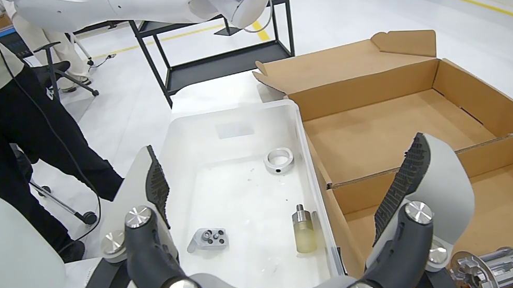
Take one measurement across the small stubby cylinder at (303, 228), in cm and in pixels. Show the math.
True size ≈ 6.0 cm
Edges: (300, 204), (307, 254)
Size in the image = sqrt((307 - 300)^2 + (254 - 204)^2) = 50 px
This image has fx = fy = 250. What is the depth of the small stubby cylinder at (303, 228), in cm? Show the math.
Depth = focal length * true size / size in the image = 250 * 6.0 / 50 = 30.0 cm
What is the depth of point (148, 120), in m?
1.929
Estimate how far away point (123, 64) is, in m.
2.902
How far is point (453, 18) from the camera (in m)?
2.534
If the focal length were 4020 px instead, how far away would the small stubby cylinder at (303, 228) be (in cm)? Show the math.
Depth = focal length * true size / size in the image = 4020 * 6.0 / 50 = 482.4 cm
